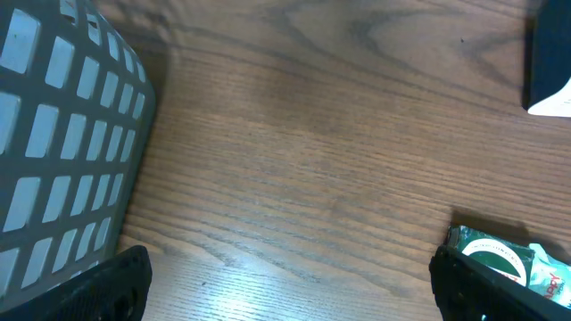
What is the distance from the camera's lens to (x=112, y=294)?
0.078 meters

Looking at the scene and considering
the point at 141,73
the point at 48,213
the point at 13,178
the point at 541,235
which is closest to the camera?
the point at 13,178

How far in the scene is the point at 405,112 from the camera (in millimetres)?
284

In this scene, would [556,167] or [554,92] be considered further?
[556,167]

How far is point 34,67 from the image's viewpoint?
5.03 inches

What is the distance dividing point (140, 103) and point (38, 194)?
11.5 centimetres

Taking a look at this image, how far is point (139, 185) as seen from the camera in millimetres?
284

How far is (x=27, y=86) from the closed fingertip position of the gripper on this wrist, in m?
0.135

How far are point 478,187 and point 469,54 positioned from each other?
0.132 m

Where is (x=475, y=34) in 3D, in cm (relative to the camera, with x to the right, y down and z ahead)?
(18.7, -12.7, 28.7)

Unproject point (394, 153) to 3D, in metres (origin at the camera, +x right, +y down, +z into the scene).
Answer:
(0.104, -0.007, 0.281)

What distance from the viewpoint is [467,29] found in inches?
11.32

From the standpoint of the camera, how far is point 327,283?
0.275 meters

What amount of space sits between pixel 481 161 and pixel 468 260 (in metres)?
0.245

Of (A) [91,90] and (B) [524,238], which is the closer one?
(A) [91,90]

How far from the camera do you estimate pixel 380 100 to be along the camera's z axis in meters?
0.285

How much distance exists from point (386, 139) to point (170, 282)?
25.1cm

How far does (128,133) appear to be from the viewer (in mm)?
231

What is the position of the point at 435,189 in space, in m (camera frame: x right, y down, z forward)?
(0.143, 0.027, 0.278)

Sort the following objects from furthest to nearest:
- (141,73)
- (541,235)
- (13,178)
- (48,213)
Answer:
(541,235) > (141,73) > (48,213) > (13,178)

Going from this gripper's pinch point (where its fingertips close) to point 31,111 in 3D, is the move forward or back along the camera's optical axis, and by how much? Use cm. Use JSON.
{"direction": "forward", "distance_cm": 3.6}

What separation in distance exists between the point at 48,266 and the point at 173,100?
17.4 centimetres

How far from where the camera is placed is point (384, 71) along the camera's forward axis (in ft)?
0.940

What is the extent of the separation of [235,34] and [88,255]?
0.234m

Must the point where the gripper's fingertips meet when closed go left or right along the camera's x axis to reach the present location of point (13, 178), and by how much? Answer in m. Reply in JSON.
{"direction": "left", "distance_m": 0.123}

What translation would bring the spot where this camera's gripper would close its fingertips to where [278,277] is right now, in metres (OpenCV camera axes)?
(-0.008, 0.078, 0.181)

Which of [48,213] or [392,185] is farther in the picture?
[392,185]
